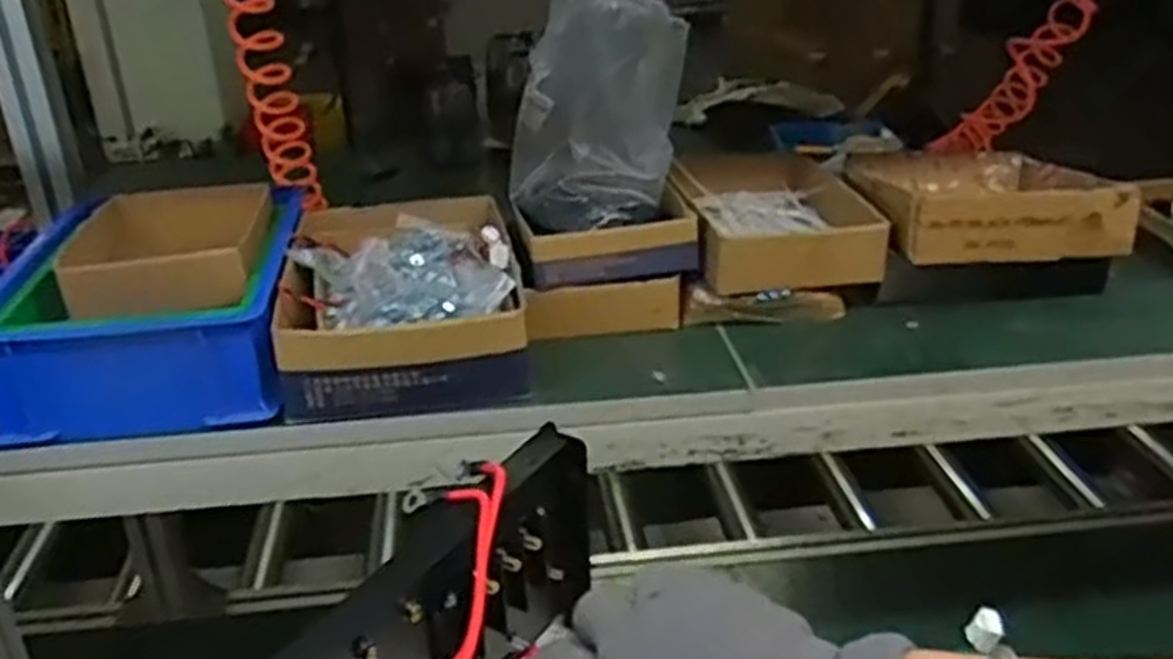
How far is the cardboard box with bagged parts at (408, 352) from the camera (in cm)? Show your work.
Edge pixels: (271, 319), (526, 318)
True size: about 20.3 cm
Apparent size = sqrt((526 - 271)^2 + (319 - 318)^2) = 255 px
Focal length: about 1020 px
Depth = focal length * true size / apparent size = 1020 * 20.3 / 255 = 81.2 cm
